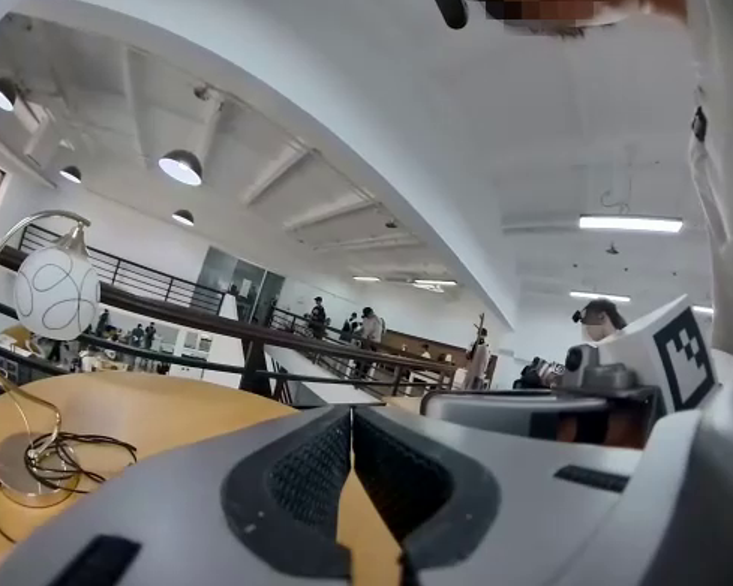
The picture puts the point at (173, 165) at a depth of 1.73 meters.
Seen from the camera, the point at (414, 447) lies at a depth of 0.07 meters.
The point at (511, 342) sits 4.95 meters from the camera.
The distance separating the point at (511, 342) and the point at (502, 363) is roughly 0.55 meters.
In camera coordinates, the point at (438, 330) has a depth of 5.94 meters.
